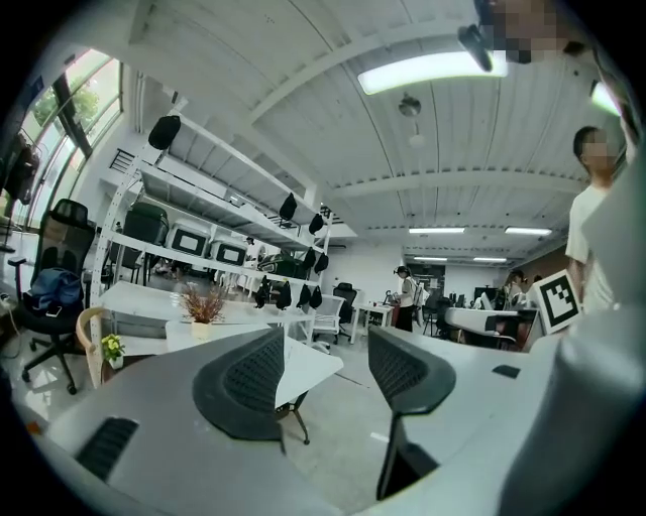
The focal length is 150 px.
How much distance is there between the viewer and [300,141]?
1883 millimetres

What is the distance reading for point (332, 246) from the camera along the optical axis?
5835 mm

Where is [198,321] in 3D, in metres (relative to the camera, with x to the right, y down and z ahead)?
(-0.584, 0.303, 0.549)

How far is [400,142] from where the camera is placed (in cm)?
159.5

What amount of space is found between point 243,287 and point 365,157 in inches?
191.01

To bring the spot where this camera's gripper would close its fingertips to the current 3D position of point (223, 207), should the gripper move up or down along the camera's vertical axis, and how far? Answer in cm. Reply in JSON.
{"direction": "up", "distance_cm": 39.9}

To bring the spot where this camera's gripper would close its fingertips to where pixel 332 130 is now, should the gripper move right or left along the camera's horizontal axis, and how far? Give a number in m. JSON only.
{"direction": "right", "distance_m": 0.084}

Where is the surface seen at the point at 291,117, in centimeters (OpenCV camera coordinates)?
(-42.7, -174.1, 148.7)

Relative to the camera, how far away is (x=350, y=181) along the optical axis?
264.2 cm

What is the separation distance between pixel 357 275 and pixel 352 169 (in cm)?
364.3

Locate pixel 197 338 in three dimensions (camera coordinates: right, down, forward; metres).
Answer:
(-0.592, 0.380, 0.531)

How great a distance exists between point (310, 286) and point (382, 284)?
376.1cm

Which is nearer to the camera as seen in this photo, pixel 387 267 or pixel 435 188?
pixel 435 188

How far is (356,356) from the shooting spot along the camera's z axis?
2084 mm

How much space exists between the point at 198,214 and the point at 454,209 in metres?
4.232

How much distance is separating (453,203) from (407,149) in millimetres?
1671

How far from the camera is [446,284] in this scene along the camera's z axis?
4.804m

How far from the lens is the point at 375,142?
66.81 inches

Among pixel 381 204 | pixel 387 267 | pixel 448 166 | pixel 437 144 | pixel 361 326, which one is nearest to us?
pixel 437 144

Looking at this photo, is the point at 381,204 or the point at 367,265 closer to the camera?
the point at 381,204

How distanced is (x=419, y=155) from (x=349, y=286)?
107.45 inches

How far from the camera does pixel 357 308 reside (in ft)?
8.894

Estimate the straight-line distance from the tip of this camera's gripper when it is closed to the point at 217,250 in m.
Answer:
1.261

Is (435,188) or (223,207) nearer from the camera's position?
(223,207)

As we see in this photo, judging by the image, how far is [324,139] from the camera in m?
1.810

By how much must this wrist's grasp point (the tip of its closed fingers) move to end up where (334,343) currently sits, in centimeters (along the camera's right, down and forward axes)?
(15.4, 149.1, 237.6)

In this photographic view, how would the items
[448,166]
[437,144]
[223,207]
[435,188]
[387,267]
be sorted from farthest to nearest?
[387,267], [435,188], [448,166], [437,144], [223,207]
